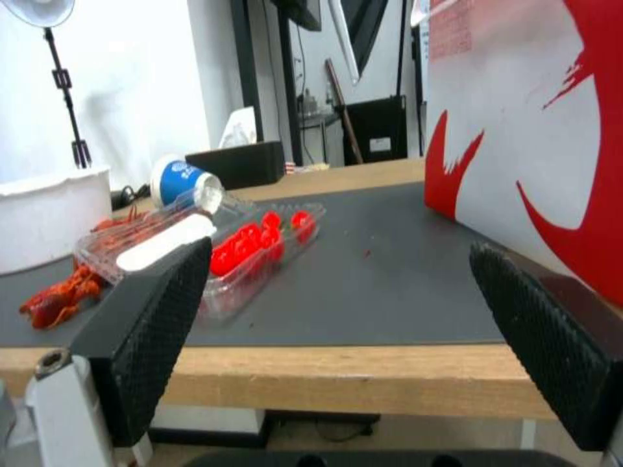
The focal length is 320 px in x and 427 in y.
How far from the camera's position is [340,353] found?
21.0 cm

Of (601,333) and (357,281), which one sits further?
(357,281)

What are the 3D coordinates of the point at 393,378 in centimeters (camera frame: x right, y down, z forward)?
(4.7, 6.3, 18.4)

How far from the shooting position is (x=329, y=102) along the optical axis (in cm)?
258.8

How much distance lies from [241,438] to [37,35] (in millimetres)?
1160

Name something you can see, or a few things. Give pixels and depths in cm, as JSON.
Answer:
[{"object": "bag", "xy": [538, 130], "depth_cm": 23.3}]

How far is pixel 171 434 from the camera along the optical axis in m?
1.212

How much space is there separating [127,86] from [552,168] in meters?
1.008

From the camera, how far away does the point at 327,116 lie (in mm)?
2074

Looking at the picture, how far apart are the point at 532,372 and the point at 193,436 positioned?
1338 mm

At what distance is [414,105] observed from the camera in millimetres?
2515

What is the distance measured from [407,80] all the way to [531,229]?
2466 mm

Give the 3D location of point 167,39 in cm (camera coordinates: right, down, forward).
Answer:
(-38.5, -39.0, 82.7)

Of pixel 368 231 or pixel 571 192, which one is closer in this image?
pixel 571 192

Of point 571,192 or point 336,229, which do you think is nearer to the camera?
point 571,192

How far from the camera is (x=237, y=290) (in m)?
0.271

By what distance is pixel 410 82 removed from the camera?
8.106 ft

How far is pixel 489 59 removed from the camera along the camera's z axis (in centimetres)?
27.2
